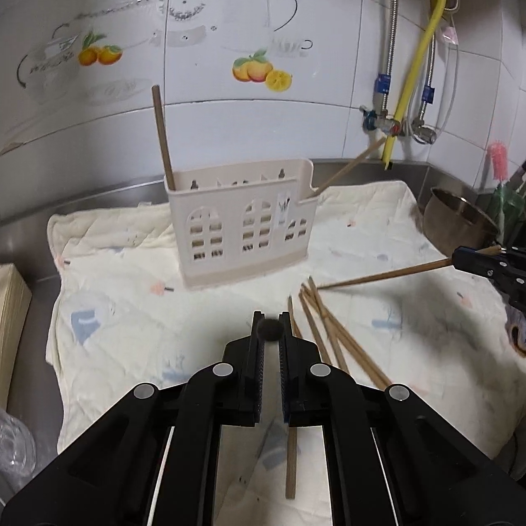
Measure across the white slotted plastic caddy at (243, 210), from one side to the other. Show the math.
Actual span ≈ 15.3 cm
Edges: (237, 163), (252, 275)
Span in the image = √((252 − 237)² + (275 − 163)²) = 113 px
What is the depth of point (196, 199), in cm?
25.3
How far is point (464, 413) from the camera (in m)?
0.193
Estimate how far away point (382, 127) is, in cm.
41.0
